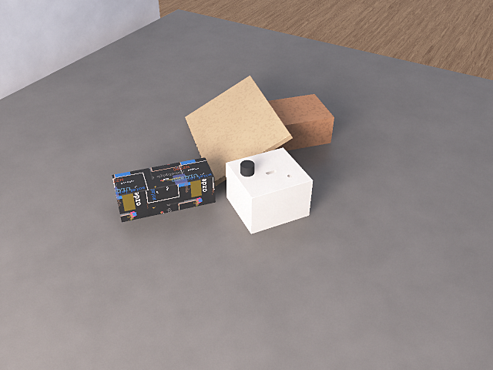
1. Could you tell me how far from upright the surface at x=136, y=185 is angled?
90 degrees.
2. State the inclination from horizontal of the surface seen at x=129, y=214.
90 degrees.
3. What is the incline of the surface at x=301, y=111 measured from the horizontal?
0 degrees.
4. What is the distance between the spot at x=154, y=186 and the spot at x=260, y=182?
0.111 m.
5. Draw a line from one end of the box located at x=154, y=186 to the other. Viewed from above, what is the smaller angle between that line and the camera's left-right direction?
19 degrees.
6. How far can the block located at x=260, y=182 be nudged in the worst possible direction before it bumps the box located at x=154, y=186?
0.015 m.
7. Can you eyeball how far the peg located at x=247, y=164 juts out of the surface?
0.011 m.
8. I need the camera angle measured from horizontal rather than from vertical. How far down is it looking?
39 degrees.
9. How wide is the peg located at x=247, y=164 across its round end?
0.015 m.
